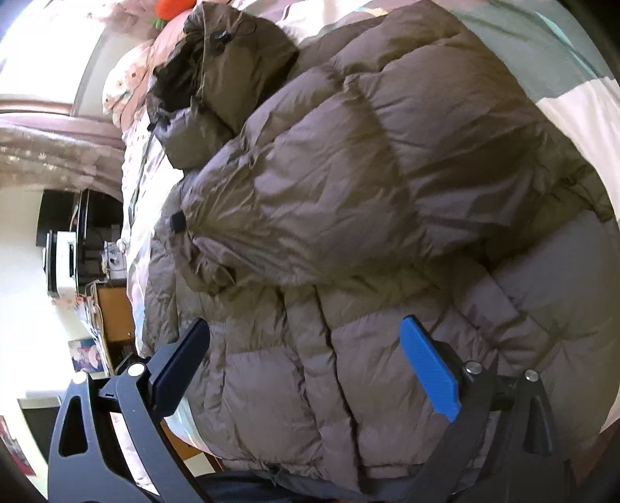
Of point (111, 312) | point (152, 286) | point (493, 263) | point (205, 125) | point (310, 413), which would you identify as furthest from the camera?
point (111, 312)

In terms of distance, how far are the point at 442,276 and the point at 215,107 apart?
298 millimetres

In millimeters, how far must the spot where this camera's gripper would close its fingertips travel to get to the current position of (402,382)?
90

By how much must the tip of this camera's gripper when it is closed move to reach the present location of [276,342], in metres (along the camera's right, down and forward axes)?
(-0.032, 0.053, 0.095)

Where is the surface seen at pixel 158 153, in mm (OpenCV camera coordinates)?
(-388, -261, 497)

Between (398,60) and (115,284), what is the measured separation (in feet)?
5.58

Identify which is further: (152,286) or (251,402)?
(152,286)

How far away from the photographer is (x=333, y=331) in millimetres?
190

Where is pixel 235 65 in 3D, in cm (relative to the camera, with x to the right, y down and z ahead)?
(-9.0, -23.5, 22.1)

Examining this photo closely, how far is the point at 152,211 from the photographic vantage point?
48.5 cm

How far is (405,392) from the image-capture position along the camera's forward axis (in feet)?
0.46

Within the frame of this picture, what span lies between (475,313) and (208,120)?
1.094 feet

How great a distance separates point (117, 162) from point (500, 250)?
180.8 cm

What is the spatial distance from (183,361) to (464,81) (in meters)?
0.22

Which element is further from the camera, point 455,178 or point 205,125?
point 205,125

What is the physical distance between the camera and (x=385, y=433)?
14.1cm

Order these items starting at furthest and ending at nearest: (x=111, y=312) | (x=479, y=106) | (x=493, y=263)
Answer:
1. (x=111, y=312)
2. (x=493, y=263)
3. (x=479, y=106)

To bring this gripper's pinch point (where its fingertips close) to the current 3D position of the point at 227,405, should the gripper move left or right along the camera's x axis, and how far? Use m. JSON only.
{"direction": "left", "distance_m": 0.103}

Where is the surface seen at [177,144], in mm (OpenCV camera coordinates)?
(-182, -153, 275)

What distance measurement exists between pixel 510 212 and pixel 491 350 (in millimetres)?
91

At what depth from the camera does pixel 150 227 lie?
19.47 inches

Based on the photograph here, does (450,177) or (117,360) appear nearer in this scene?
(450,177)

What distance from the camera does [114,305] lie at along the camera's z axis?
41.51 inches

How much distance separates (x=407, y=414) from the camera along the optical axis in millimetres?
134

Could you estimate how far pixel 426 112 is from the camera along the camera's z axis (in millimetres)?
122

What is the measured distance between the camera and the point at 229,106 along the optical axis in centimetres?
24.3

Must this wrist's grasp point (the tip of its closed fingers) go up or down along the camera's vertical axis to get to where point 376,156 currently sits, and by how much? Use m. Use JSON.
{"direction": "up", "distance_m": 0.094}
